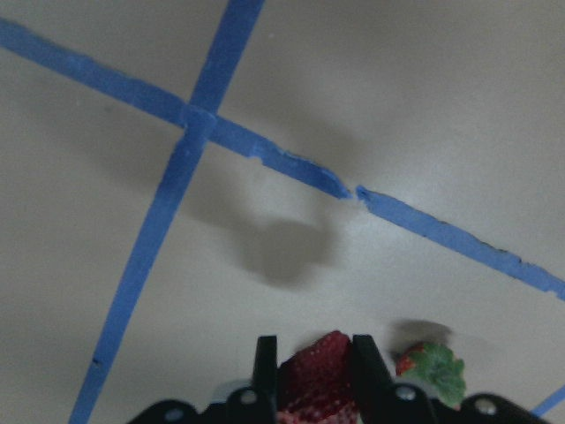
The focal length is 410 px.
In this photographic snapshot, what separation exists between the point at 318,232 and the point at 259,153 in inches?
1.66

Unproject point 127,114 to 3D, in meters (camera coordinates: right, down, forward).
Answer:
(-0.054, -0.034, 0.141)

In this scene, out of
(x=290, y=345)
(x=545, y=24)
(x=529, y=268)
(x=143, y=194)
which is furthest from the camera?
(x=290, y=345)

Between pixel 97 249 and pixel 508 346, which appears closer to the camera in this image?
pixel 97 249

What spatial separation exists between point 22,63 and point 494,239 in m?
0.19

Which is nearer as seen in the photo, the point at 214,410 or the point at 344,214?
the point at 214,410

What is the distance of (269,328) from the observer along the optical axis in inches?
7.68

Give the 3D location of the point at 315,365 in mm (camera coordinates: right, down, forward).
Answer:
(11, 50, 136)

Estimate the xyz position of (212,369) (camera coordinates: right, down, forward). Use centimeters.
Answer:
(-3.6, 8.0, 20.9)

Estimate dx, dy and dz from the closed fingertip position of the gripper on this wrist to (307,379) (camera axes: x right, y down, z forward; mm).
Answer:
(-4, -4, -28)

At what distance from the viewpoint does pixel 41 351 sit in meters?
0.20

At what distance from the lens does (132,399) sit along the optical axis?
8.66 inches

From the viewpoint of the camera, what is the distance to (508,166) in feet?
0.51

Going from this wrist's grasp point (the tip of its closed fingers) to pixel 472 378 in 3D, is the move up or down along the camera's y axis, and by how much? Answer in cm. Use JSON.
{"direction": "down", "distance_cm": 3.0}

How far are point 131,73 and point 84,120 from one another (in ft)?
0.08

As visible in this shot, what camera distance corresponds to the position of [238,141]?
14.7 centimetres

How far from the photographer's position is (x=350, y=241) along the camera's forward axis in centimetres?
17.1

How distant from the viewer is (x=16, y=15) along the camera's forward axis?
0.12 meters

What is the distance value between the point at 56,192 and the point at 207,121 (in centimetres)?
6.6

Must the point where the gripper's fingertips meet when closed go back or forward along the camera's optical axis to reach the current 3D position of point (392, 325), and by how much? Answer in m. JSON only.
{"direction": "forward", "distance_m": 0.036}

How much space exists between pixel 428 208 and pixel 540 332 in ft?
0.33

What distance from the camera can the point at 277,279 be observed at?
0.18 m

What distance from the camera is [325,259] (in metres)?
0.17

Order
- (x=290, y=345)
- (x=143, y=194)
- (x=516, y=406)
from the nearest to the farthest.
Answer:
(x=516, y=406), (x=143, y=194), (x=290, y=345)

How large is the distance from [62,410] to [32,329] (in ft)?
0.20

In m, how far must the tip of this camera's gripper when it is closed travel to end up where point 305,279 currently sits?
0.04

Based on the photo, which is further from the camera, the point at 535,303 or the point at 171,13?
the point at 535,303
